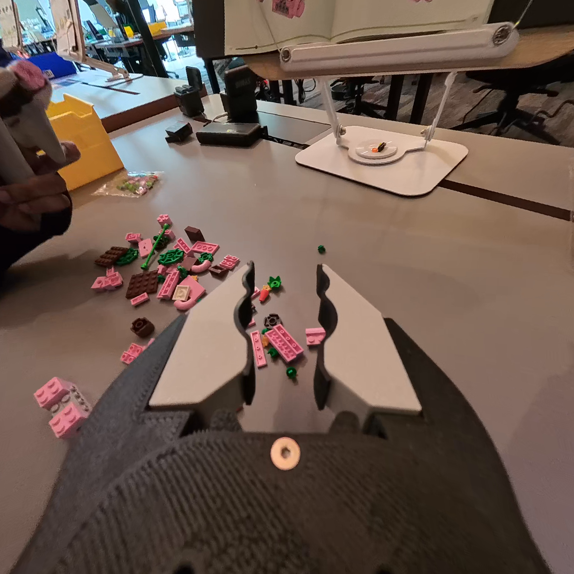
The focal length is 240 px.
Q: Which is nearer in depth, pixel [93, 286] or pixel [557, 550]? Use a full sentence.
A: When pixel [93, 286] and pixel [557, 550] are compared by distance to the camera, the closer is pixel [557, 550].
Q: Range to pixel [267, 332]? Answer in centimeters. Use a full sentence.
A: From the viewpoint of this photo, pixel [267, 332] is 20.1 centimeters away.
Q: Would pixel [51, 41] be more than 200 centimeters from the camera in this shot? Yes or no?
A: yes
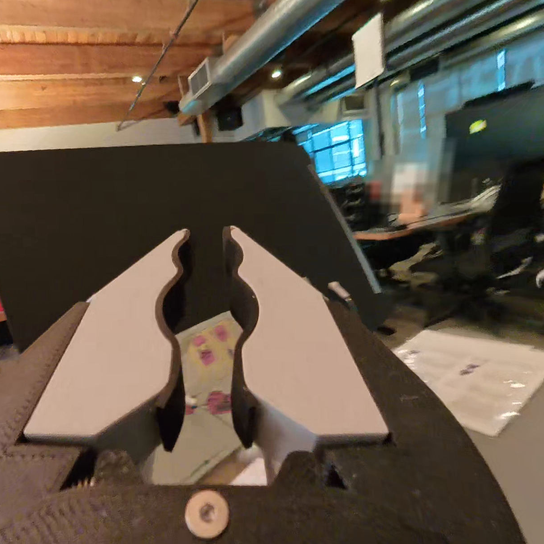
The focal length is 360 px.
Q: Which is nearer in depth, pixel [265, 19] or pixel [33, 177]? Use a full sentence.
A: When pixel [265, 19] and pixel [33, 177] are compared by distance to the camera, the closer is pixel [33, 177].
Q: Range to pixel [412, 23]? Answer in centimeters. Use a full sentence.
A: From the viewpoint of this photo, pixel [412, 23] is 493.2 centimeters away.
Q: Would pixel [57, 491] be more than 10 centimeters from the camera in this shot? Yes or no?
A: no
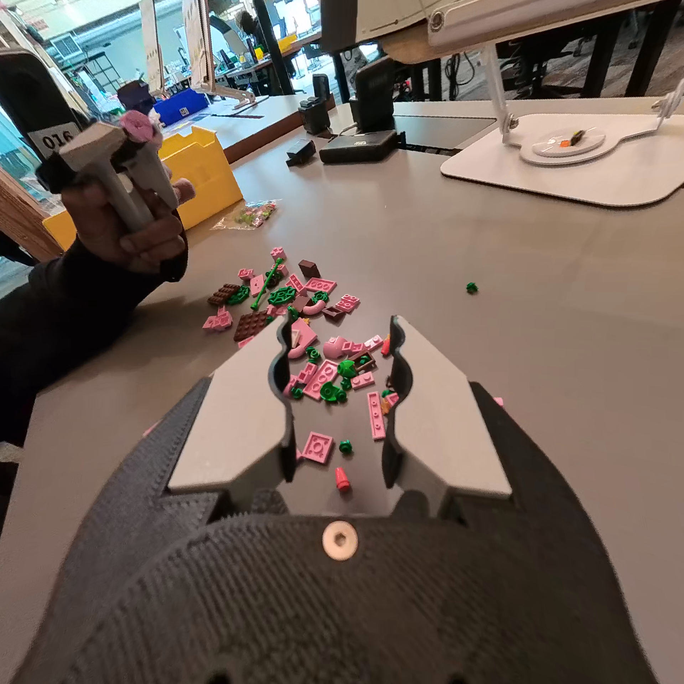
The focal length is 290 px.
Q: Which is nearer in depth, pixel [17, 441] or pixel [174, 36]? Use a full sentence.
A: When pixel [17, 441] and pixel [174, 36] are compared by distance to the camera, the closer is pixel [17, 441].
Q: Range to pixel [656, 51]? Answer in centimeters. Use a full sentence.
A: From the viewpoint of this photo, pixel [656, 51] is 120.1 centimeters away.
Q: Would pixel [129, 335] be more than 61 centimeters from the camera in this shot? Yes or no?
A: no
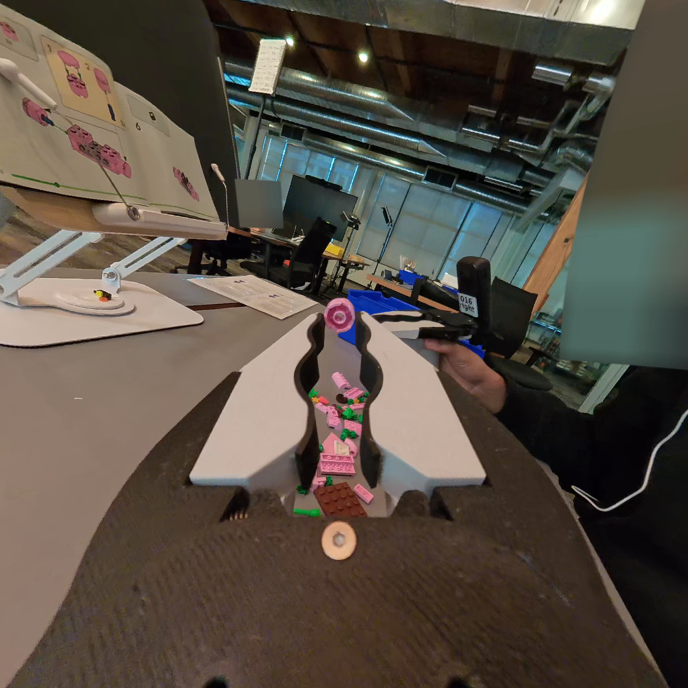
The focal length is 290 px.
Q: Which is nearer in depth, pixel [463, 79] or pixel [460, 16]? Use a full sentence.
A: When pixel [463, 79] and pixel [460, 16] are compared by distance to the camera, the closer is pixel [460, 16].
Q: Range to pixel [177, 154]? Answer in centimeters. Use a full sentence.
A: From the viewpoint of this photo, pixel [177, 154] is 32.4 centimeters away.
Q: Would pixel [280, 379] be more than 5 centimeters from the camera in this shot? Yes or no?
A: yes
